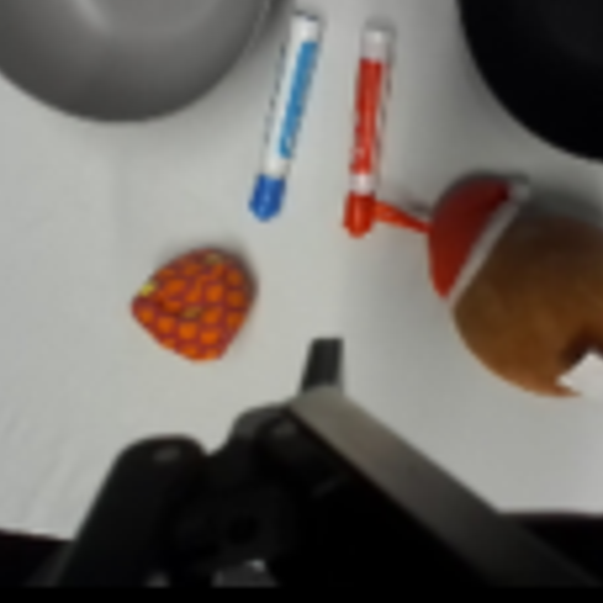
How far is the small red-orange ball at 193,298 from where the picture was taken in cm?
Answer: 40.4 centimetres.
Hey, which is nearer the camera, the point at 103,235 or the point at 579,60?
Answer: The point at 579,60.
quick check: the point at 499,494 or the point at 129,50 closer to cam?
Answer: The point at 129,50.
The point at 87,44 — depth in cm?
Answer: 38.2 centimetres.
